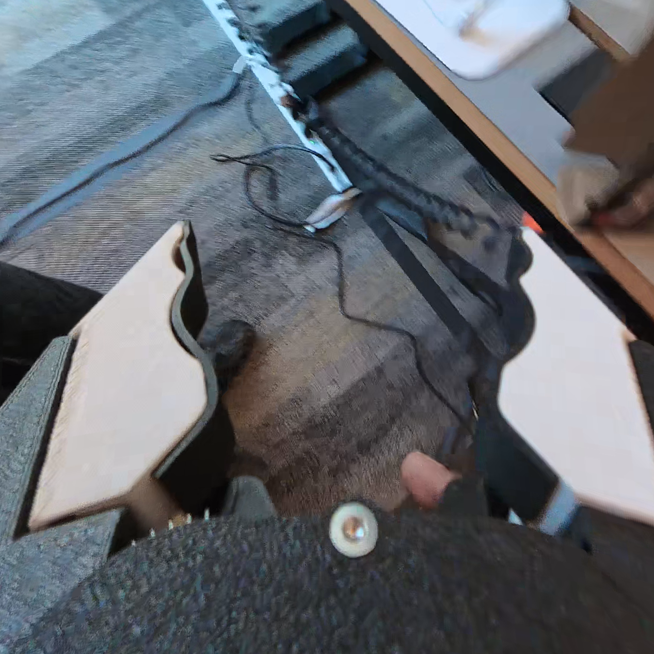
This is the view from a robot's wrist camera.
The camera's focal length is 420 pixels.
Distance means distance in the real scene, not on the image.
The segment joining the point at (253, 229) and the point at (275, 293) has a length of 0.181 m.
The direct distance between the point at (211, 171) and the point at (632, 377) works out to 1.162 m.
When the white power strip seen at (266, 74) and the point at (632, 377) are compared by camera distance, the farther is the white power strip seen at (266, 74).
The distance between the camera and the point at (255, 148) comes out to 1.091 m.
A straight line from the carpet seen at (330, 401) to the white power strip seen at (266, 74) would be 0.885 m long.
